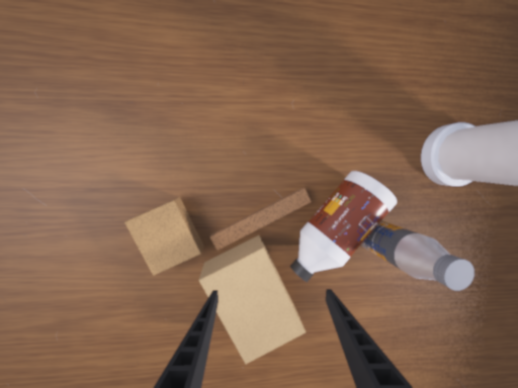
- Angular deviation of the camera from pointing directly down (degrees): 9
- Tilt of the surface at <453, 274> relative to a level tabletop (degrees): 0
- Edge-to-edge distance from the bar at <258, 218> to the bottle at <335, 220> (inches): 0.6
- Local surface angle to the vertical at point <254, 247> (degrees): 1
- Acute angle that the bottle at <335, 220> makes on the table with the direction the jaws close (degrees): 49
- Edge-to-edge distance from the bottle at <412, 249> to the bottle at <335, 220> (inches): 0.3
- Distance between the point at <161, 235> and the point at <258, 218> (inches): 4.9
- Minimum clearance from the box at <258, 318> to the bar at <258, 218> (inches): 0.4
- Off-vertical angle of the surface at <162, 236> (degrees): 90
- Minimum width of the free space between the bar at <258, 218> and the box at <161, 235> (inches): 0.6
